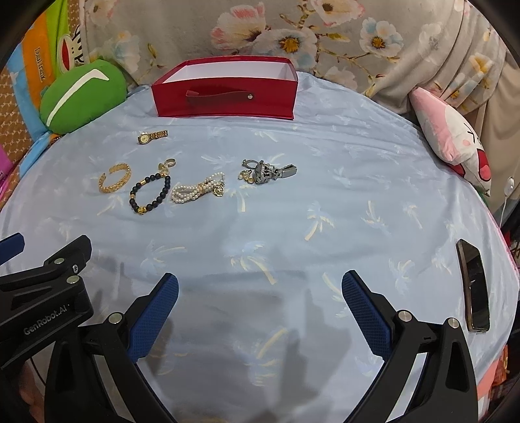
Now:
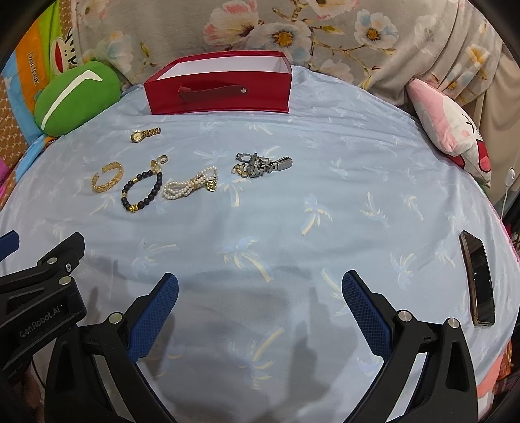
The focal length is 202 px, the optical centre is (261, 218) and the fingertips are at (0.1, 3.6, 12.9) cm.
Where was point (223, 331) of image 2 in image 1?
[229, 330]
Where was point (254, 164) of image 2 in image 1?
[260, 171]
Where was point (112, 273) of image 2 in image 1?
[118, 274]
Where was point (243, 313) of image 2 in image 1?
[249, 314]
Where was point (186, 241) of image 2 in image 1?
[193, 244]
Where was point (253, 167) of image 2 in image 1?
[259, 174]
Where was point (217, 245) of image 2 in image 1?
[223, 249]
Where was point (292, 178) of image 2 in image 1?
[297, 185]
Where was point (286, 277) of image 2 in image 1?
[290, 280]
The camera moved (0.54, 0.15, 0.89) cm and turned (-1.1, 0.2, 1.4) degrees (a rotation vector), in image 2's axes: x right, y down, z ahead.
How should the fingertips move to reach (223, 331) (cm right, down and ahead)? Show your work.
Same point in image 1: (229, 330)
Lens distortion: too large to triangulate
Depth by eye ~ 13.4 cm
Right of the camera ~ -2.9 cm
Down from the camera ~ 8.6 cm
From the fingertips = (right, down, depth) - fingertips = (-2.9, 8.6, 13.4) - (0.1, 3.6, 12.9) = (-3.0, 5.0, 0.5) cm
Between the fingers? no
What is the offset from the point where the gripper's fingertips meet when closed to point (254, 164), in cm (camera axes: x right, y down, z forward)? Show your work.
Same point in image 1: (260, 171)
Lens distortion: small
Corrected for the turn = (260, 171) rotated by (1.1, -0.2, -1.4) degrees = (258, 167)
Disparity in x = 258 - 254 = 4 px, too small to triangulate
Depth by eye ~ 24.9 cm
Right of the camera = (x - centre x) * depth / focal length = (254 - 261) * 24.9 / 202 = -0.9 cm
Down from the camera = (y - centre y) * depth / focal length = (164 - 218) * 24.9 / 202 = -6.7 cm
From the fingertips = (right, down, depth) - fingertips = (-0.9, -6.7, 24.9) - (0.1, 3.6, 12.9) = (-1.0, -10.3, 12.0) cm
Between the fingers? no
